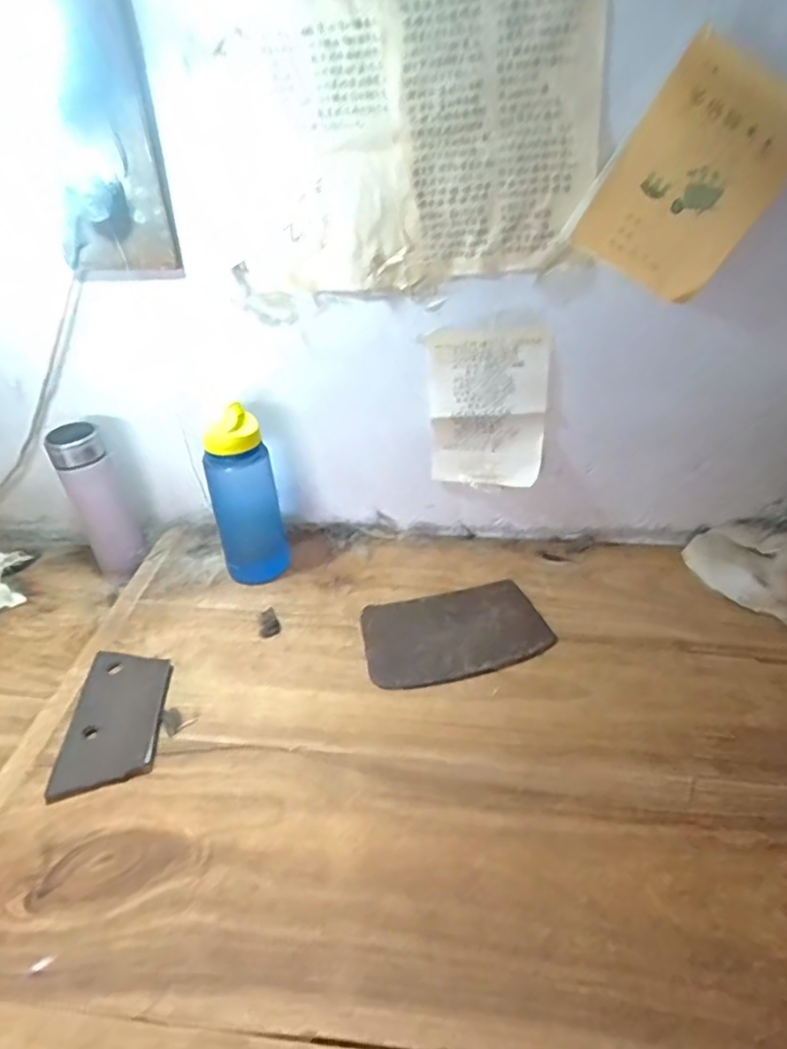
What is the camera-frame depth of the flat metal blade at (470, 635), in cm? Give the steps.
Edge pixels: (366, 663), (551, 628)
Physical span across the line of sight ≈ 22.2 cm
Apparent span = sqrt((551 - 366)^2 + (663 - 628)^2) = 188 px
Focal length ≈ 630 px
Depth = focal length * physical span / apparent span = 630 * 22.2 / 188 = 74.4 cm
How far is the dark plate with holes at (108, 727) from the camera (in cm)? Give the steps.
Edge pixels: (112, 652), (59, 801)
Physical span across the line of sight ≈ 16.5 cm
Apparent span = sqrt((112 - 59)^2 + (801 - 652)^2) = 158 px
Depth = focal length * physical span / apparent span = 630 * 16.5 / 158 = 65.8 cm
